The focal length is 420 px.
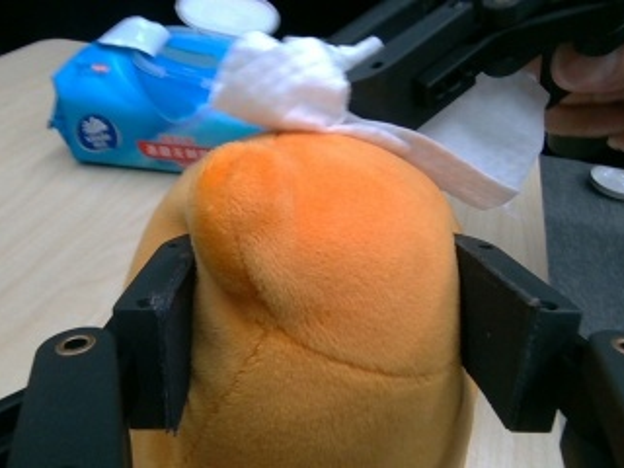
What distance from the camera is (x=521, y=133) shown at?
0.13 meters

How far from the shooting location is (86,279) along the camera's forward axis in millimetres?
237

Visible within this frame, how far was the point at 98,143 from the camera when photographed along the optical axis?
0.986 ft

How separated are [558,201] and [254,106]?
60.45 inches

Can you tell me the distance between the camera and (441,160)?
11.4cm

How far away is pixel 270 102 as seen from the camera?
9.8cm

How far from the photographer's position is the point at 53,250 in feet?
0.83

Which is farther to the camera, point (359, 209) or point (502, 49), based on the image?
point (502, 49)

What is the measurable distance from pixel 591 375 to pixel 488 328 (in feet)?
0.06

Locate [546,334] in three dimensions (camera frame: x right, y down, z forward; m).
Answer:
(0.037, 0.016, 0.070)

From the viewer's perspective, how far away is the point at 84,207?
285 millimetres

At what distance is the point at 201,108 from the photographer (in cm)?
28.2

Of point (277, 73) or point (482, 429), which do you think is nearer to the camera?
point (277, 73)

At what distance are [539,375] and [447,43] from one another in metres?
0.08

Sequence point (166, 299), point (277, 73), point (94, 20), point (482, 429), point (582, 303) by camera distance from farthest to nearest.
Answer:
point (94, 20)
point (582, 303)
point (482, 429)
point (277, 73)
point (166, 299)

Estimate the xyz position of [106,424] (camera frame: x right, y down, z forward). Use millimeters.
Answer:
(-25, 23, 49)

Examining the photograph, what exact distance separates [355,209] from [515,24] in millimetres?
68

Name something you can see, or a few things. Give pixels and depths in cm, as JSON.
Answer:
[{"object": "soft orange plush toy", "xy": [322, 264], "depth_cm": 7.7}]
